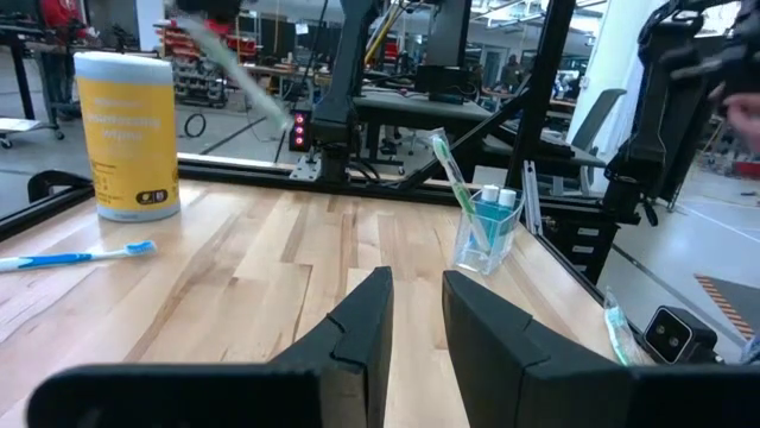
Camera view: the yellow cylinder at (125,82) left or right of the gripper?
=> left
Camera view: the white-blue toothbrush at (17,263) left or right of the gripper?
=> left
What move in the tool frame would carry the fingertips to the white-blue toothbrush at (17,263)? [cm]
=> left: 36.1 centimetres / down: 11.0 centimetres / forward: 22.9 centimetres
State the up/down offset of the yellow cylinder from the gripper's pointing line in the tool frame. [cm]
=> up: 5.2 centimetres
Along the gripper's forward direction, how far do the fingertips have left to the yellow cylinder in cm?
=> 33.3 centimetres
